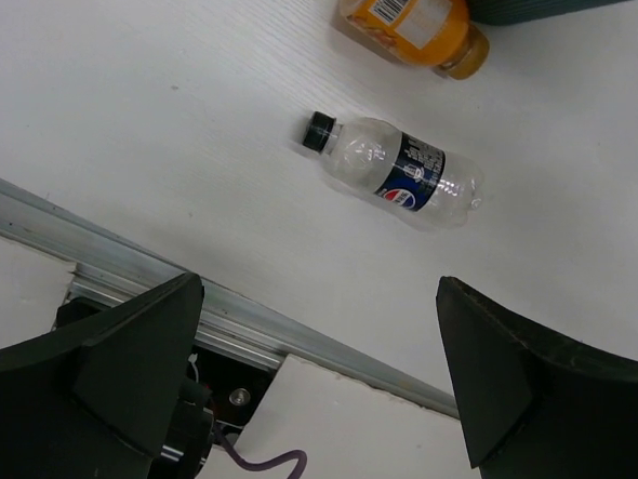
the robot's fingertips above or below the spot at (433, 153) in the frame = below
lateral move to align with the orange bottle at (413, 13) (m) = right 0.060
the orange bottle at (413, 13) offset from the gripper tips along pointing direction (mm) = 221
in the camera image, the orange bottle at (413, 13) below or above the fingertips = above
